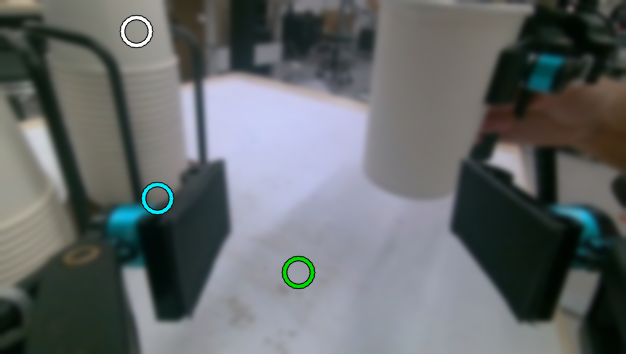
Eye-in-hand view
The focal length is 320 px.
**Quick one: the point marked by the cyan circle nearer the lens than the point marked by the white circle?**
no

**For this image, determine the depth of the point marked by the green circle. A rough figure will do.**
Looks like 217 mm.

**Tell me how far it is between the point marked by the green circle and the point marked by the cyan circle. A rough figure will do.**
About 120 mm, straight-line.

